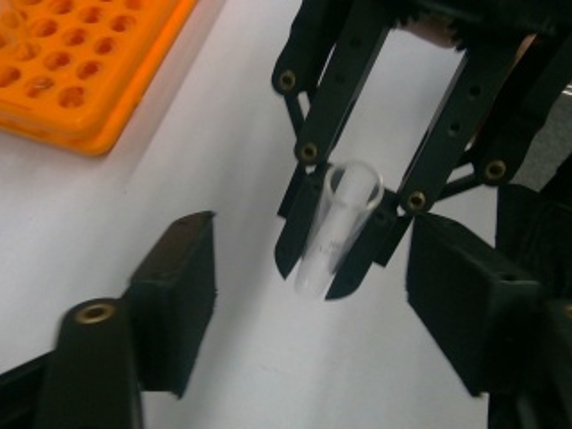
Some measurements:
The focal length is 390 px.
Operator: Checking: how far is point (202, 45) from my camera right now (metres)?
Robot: About 0.319 m
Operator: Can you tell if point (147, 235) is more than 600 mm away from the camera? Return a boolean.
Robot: False
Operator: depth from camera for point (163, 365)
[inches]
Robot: About 2.8 in
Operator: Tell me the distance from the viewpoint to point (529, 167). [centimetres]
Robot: About 116.1 cm
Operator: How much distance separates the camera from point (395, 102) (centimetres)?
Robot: About 31.6 cm
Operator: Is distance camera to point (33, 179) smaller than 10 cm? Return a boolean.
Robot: False
